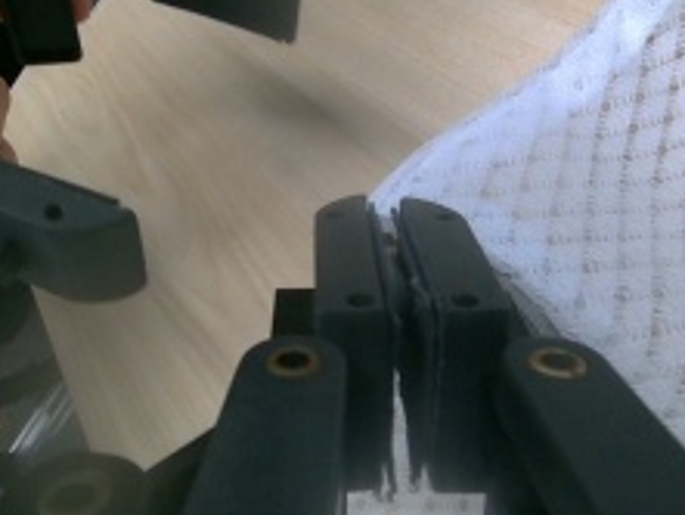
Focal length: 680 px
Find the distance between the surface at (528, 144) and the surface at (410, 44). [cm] 6.1 centimetres.
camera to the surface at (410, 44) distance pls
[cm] 19.2 centimetres.
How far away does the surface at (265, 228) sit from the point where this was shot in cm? 20.9 centimetres.
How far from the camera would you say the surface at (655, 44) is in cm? 14.1 centimetres.
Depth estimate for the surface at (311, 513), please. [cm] 5.1 centimetres.
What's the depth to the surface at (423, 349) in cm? 7.9 centimetres.
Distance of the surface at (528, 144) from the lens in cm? 14.8 centimetres.
